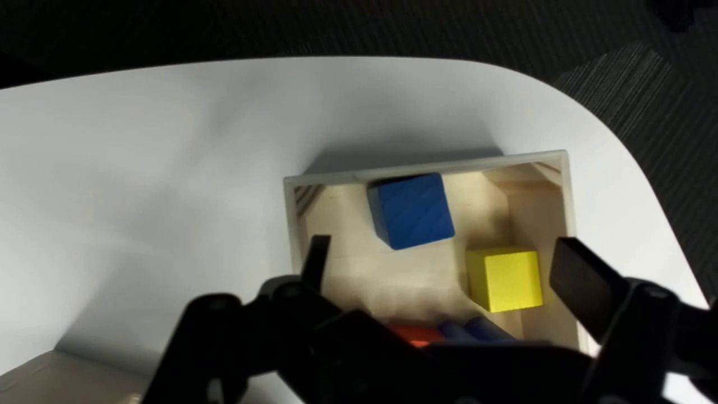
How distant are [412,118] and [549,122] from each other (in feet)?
0.282

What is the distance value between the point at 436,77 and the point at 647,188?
0.500 ft

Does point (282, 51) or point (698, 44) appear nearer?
point (282, 51)

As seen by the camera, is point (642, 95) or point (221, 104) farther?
point (642, 95)

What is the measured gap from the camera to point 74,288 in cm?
23.2

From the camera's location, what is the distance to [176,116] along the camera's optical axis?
0.234 m

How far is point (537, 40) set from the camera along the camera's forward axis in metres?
1.032

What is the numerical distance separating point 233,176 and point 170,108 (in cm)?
5.2

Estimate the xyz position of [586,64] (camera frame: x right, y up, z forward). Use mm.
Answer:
(571, 353, 1047)

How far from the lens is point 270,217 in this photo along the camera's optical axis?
0.242 metres

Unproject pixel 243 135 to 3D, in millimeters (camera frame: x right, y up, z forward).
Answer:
(-68, 39, 238)

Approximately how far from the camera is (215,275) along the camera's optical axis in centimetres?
24.0

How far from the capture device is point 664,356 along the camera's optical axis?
0.084m

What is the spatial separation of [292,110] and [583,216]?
19.1 cm

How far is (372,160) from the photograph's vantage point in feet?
0.808

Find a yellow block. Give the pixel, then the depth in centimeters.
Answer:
(508, 281), 22.3 centimeters

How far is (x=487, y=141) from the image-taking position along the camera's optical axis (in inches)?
9.92

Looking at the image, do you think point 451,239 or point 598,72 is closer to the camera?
point 451,239
